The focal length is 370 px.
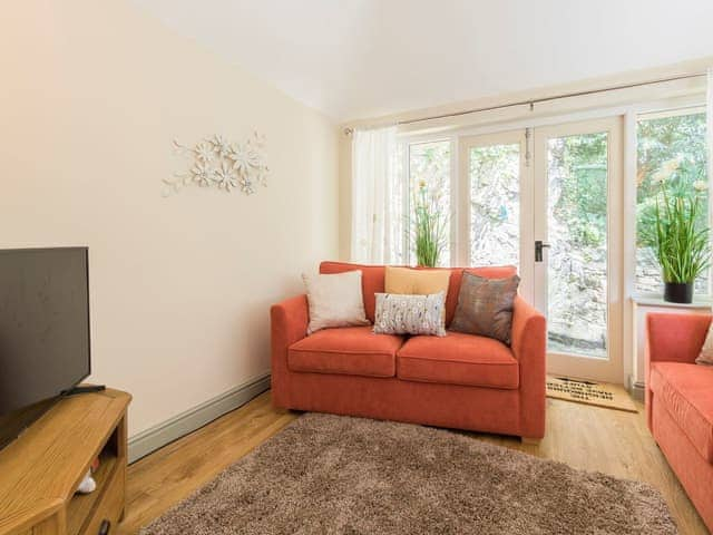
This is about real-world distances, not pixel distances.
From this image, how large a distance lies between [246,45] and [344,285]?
1668mm

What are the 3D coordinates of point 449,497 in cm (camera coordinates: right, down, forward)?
(38, 93, 151)

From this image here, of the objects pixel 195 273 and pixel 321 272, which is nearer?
pixel 195 273

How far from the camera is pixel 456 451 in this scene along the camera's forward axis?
1848mm

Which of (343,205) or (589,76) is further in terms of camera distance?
(343,205)

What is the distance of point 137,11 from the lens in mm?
1855

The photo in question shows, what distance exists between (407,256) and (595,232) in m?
1.48

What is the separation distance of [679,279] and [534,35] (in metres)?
1.84

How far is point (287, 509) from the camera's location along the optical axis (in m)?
1.45

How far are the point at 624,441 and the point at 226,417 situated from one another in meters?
2.25

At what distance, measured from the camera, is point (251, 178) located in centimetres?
256

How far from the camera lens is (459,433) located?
2.10 meters

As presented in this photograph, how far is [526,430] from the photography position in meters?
1.93

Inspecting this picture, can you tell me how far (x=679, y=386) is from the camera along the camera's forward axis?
60.8 inches

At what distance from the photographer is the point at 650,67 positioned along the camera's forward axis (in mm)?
2529

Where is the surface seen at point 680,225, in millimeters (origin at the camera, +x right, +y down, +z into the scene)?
(2065, -267, 2377)

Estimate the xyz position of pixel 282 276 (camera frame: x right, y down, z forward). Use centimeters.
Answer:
(-58, 7, 292)

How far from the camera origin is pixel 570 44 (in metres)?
2.45

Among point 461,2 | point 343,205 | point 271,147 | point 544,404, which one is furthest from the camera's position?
point 343,205

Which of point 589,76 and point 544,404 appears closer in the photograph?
point 544,404

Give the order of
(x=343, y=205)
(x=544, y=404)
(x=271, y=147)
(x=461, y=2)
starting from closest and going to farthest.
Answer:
(x=544, y=404) < (x=461, y=2) < (x=271, y=147) < (x=343, y=205)

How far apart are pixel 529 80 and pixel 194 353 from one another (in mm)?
3005

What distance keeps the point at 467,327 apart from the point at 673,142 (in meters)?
1.95
